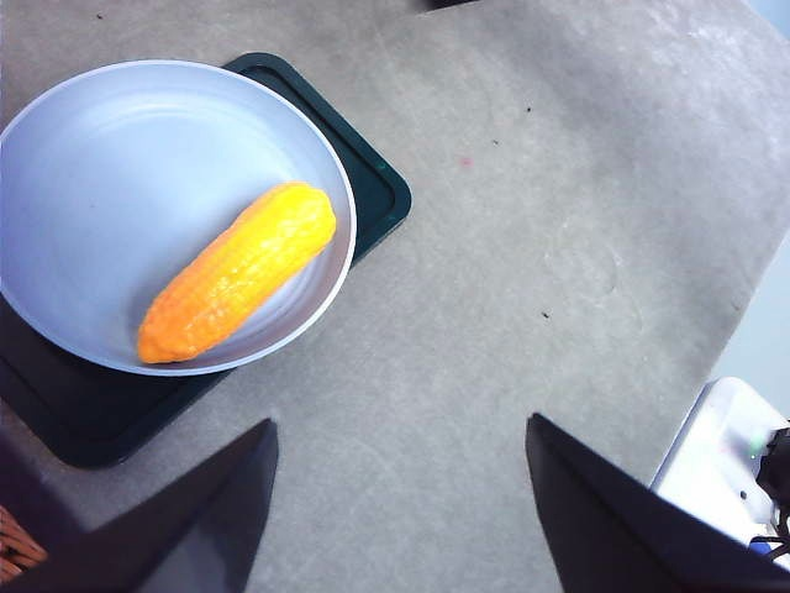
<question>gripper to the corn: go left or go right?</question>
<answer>left</answer>
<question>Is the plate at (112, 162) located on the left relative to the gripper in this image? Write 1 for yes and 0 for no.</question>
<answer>1</answer>
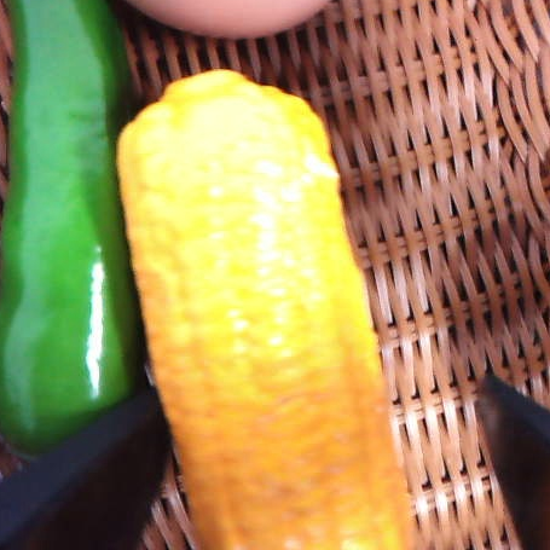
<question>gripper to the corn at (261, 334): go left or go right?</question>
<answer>left</answer>
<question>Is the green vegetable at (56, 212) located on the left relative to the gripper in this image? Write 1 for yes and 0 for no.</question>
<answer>1</answer>
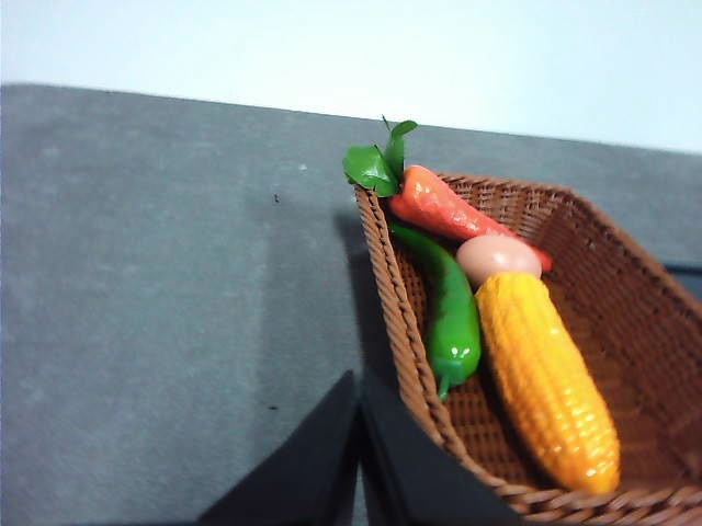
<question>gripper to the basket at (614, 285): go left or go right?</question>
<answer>right</answer>
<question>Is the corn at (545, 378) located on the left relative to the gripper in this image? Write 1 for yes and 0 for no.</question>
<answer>0</answer>
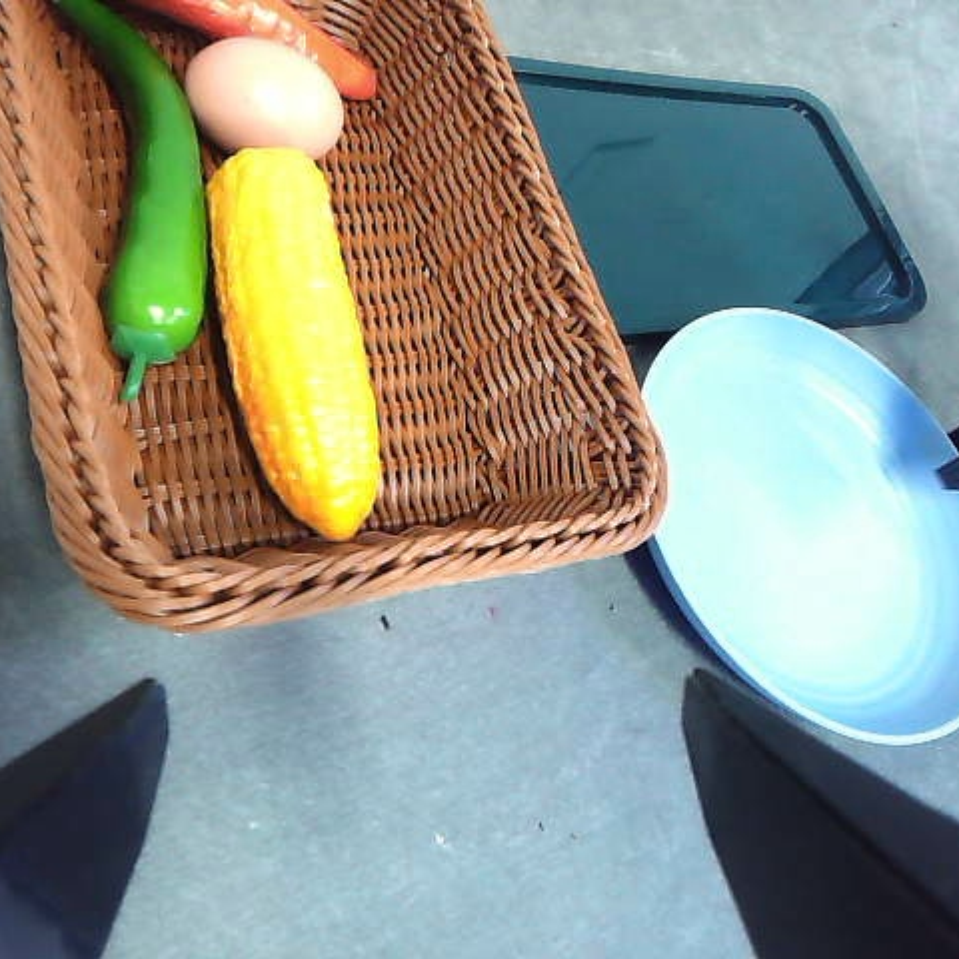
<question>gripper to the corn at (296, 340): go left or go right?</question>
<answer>left</answer>
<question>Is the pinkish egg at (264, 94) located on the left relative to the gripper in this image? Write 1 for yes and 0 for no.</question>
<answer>1</answer>
